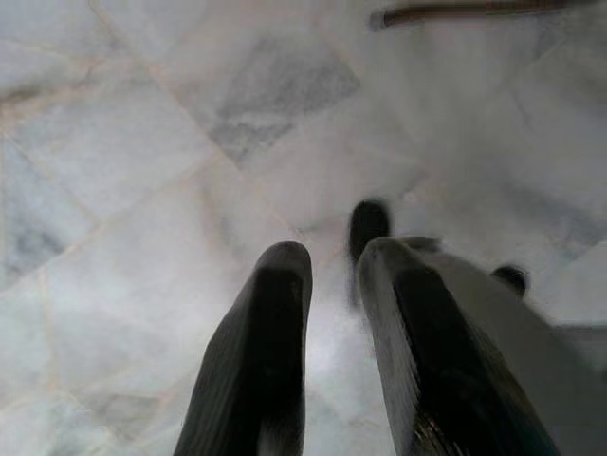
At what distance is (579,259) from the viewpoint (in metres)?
0.69

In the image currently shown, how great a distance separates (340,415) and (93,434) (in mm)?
439

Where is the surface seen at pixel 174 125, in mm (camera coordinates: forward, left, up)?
(648, 222, 169)

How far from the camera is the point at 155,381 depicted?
2.215 ft

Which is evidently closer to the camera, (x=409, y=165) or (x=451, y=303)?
(x=451, y=303)

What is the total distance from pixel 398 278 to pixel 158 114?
26.07 inches

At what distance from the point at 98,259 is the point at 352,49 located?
0.56 meters

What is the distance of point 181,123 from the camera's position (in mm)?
648

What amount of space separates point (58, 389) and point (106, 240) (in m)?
0.28

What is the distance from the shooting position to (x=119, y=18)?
0.64 metres

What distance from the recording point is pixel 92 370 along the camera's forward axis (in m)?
0.67

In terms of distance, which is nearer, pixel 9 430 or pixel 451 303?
pixel 451 303

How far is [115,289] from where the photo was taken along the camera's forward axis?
66.3 cm

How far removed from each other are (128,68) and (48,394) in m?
0.58

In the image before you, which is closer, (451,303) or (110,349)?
(451,303)

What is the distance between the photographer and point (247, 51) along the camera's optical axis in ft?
2.12

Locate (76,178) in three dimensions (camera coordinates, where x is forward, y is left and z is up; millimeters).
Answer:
(648, 390, 82)

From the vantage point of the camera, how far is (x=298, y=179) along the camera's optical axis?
661 millimetres

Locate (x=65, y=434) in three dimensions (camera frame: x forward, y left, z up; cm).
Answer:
(67.7, 42.6, -36.8)

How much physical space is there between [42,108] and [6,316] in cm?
36.0

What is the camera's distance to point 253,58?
0.65 meters
